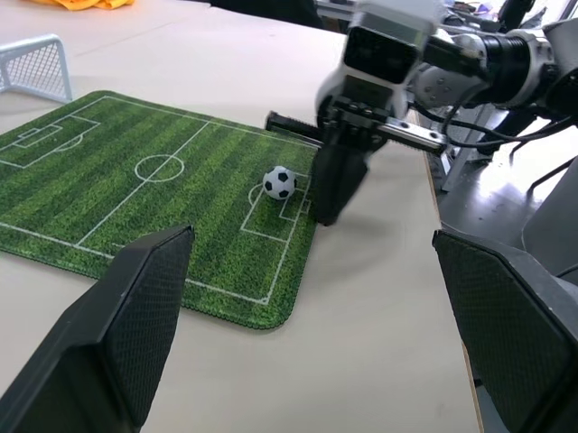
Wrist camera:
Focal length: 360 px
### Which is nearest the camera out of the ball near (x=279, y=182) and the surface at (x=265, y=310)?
surface at (x=265, y=310)

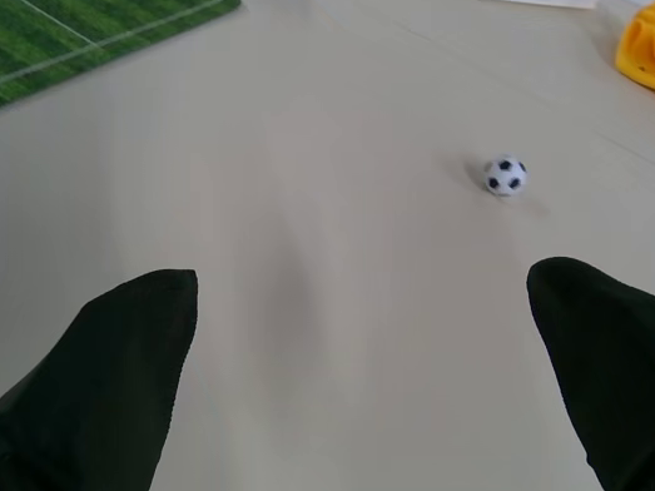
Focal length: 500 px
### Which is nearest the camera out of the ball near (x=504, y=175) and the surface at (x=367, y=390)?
surface at (x=367, y=390)

